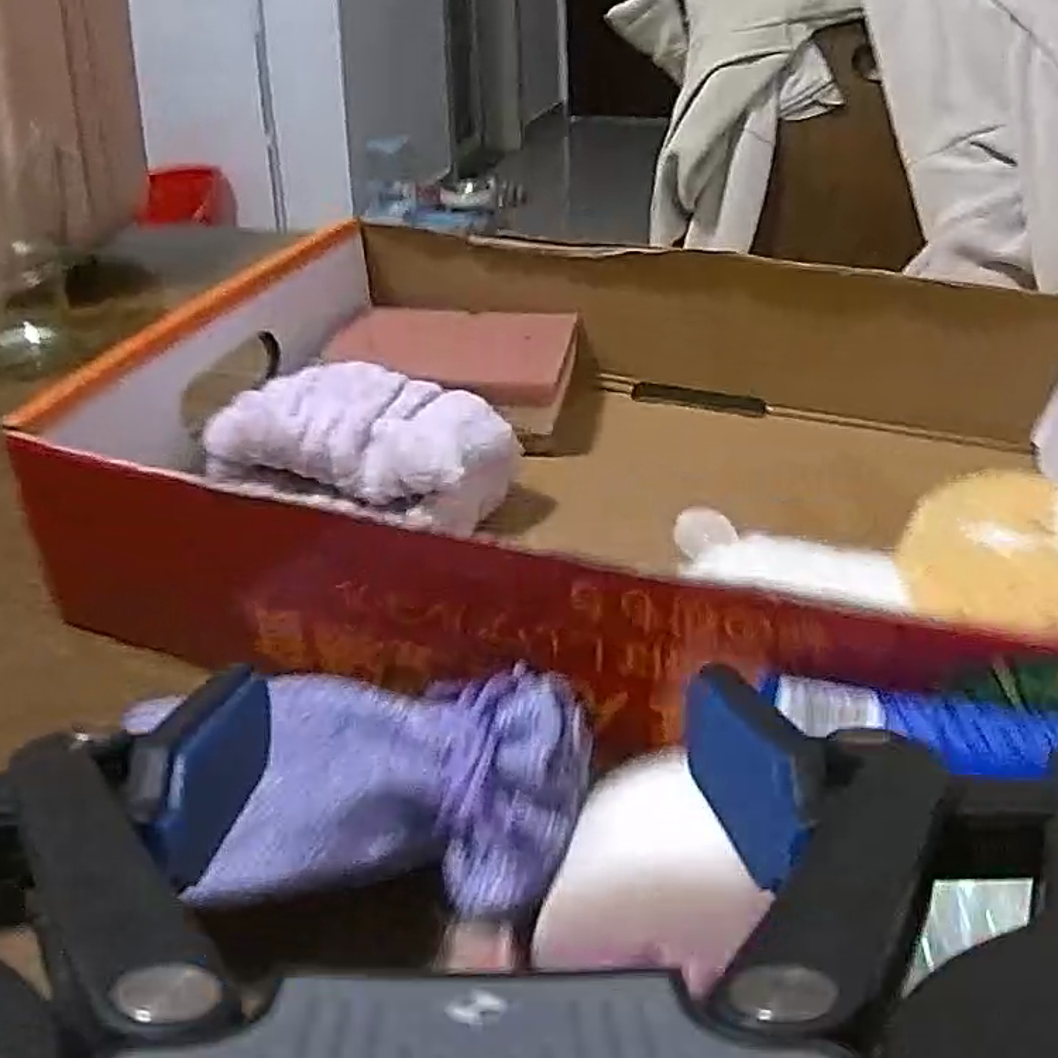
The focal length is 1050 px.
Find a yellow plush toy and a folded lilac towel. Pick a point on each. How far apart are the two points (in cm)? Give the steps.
Yellow plush toy: pixel (993, 543), depth: about 24.5 cm
Folded lilac towel: pixel (366, 445), depth: about 34.2 cm
Gap in the image plane: about 17.0 cm
Depth gap = 34.2 - 24.5 = 9.7 cm
Total distance = sqrt(gap in the image plane^2 + depth gap^2) = sqrt(17.0^2 + 9.7^2) = 19.6 cm
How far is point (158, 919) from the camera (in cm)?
6.3
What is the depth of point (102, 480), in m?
0.278
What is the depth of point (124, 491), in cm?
27.7
